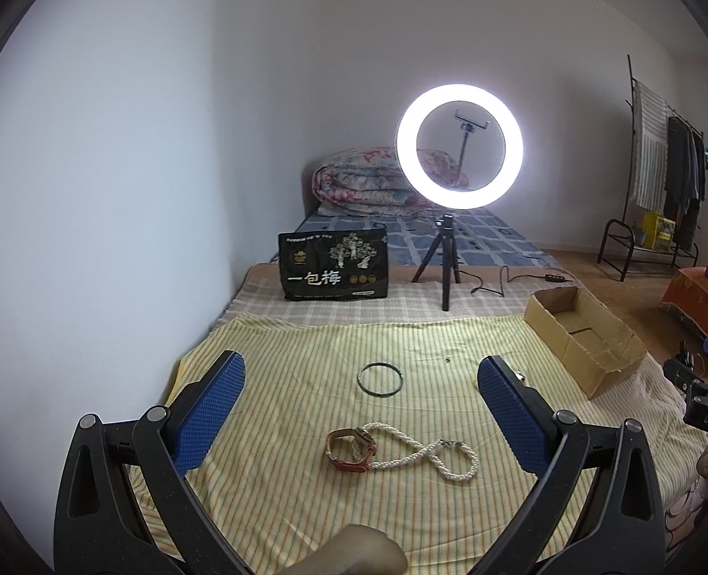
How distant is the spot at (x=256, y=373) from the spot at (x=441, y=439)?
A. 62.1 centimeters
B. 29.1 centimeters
B. 29.1 centimeters

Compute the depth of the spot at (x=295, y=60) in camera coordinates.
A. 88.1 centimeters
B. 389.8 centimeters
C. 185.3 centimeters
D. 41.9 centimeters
A. 88.1 centimeters

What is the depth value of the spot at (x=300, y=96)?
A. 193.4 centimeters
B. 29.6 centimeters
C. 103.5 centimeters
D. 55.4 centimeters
C. 103.5 centimeters

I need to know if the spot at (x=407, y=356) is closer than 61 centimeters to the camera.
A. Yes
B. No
A. Yes

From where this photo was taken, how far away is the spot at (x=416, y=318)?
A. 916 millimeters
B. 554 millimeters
B. 554 millimeters

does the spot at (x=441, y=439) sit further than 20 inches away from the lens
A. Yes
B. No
B. No

